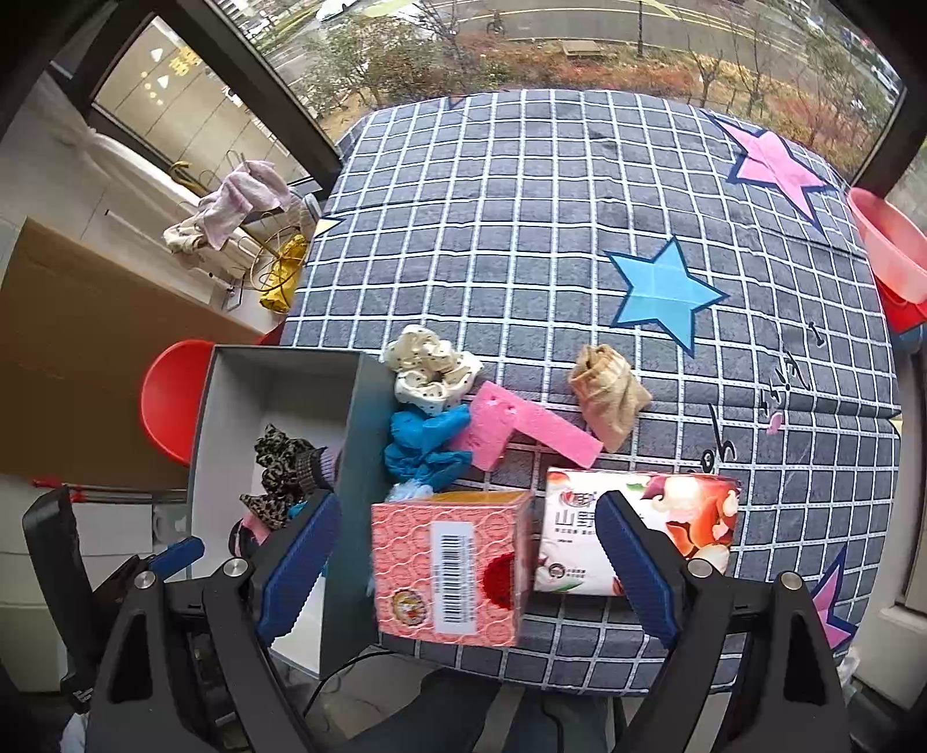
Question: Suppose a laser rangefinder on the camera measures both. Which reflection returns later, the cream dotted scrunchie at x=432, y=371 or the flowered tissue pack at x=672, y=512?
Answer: the cream dotted scrunchie

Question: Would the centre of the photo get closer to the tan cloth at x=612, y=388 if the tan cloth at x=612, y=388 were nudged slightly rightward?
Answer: no

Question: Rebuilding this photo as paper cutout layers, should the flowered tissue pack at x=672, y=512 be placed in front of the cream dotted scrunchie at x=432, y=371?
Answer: yes

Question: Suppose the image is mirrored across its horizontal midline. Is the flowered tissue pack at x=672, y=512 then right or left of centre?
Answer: right

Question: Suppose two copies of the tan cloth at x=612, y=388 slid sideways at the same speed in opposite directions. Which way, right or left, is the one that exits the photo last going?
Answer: left

